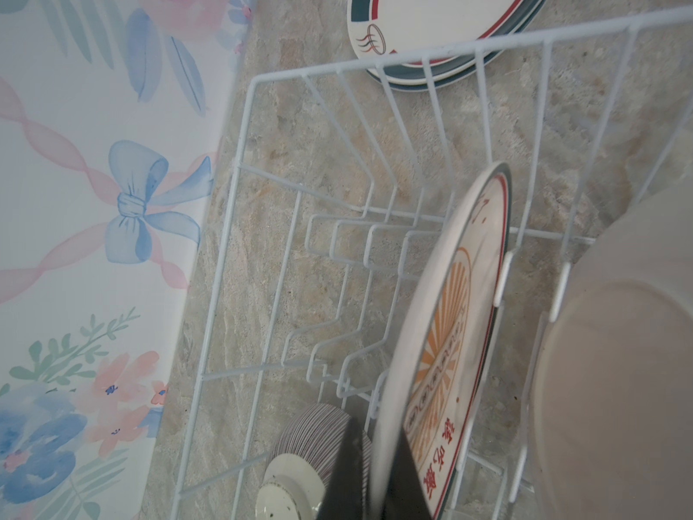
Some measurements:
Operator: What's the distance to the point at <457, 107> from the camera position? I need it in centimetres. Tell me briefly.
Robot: It's about 23.8 centimeters away.
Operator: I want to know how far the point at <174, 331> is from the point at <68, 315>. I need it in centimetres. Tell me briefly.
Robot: I'd say 12.4 centimeters.
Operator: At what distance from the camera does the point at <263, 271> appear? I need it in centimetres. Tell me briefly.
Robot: Looks like 35.5 centimeters.
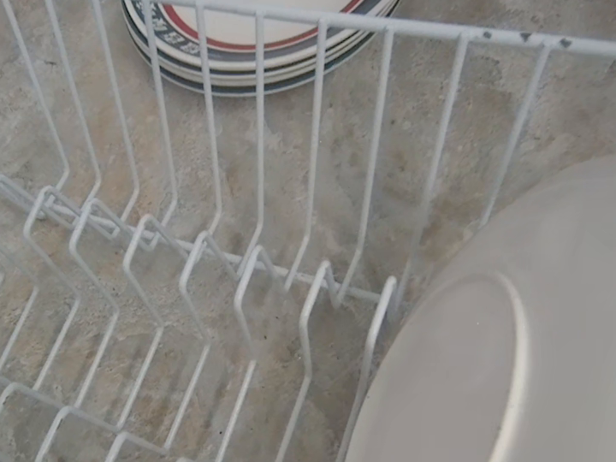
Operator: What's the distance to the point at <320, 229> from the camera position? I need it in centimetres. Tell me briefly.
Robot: It's about 32.3 centimeters away.
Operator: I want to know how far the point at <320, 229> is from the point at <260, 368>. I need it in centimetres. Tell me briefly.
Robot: I'd say 8.0 centimeters.
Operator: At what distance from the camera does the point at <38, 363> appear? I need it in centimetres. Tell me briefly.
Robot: Looks like 29.5 centimeters.
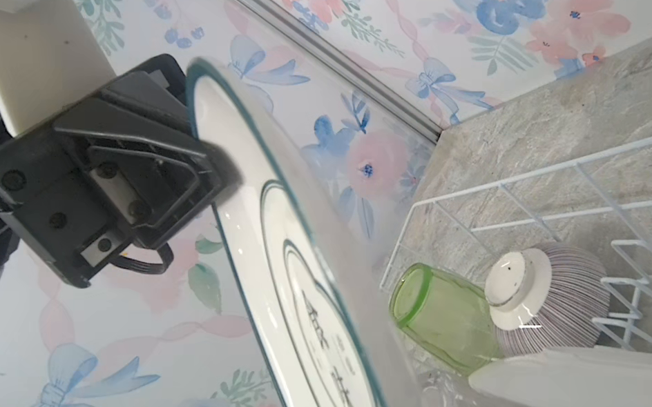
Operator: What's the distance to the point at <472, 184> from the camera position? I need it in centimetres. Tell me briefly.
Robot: It's about 68.4 centimeters away.
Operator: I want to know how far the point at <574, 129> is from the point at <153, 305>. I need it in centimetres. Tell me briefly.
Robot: I'd say 68.6 centimeters.
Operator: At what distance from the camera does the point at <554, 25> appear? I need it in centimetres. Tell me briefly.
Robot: Looks like 55.2 centimeters.
